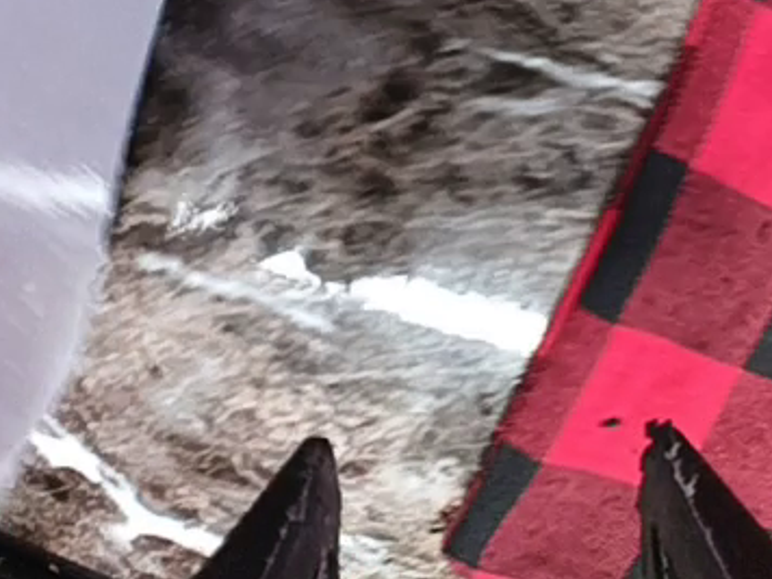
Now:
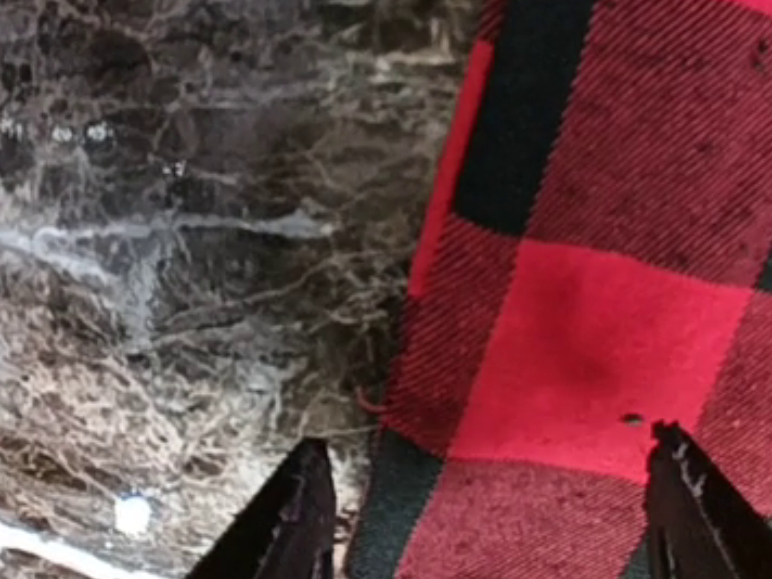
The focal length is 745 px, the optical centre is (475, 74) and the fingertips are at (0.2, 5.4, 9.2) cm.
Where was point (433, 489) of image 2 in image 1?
[526, 487]
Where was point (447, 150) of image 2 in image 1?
[581, 267]
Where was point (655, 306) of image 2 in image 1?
[684, 374]
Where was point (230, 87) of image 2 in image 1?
[453, 216]
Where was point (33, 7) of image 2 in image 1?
[321, 145]
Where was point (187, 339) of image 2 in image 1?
[376, 375]
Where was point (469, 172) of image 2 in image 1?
[591, 282]
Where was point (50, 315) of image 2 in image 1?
[272, 351]
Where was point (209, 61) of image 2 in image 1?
[442, 199]
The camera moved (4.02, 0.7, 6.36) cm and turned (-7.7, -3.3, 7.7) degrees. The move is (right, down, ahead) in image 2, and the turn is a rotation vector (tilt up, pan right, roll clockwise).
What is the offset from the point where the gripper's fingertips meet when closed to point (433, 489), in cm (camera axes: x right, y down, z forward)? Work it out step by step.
In image 1: (526, 487)
Lens distortion: too large to triangulate
Depth ~ 10.8 cm
Right of the camera ~ -0.7 cm
Down from the camera ~ 6.7 cm
From the fingertips = (right, down, depth) - fingertips = (-0.7, 6.7, 10.8) - (0.2, 5.4, 9.2) = (-0.9, 1.3, 1.6) cm
Between the fingers? no
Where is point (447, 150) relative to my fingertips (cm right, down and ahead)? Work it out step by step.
In image 1: (581, 267)
Lens distortion: small
With the camera's turn undone = (581, 267) rotated by (7.7, 3.3, -7.7) degrees = (640, 146)
Disparity in x = 640 - 447 = 193 px
Pixels from centre = 640 - 475 = 165 px
Depth = (focal length * move right - pixels from centre * move ahead) / disparity = (745 * 4.02 - 165 * 6.36) / 193 = (2994.9 - 1049.4) / 193 = 1945.5 / 193 = 10.1 cm
Right of the camera = (x - centre x) * depth / focal length = (447 - 475) * 10.1 / 745 = -0.4 cm
Down from the camera = (y - centre y) * depth / focal length = (150 - 74) * 10.1 / 745 = 1.0 cm
From the fingertips = (right, down, depth) - fingertips = (-0.4, 1.0, 10.1) - (0.2, 5.4, 9.2) = (-0.6, -4.4, 0.9) cm
Between the fingers? no
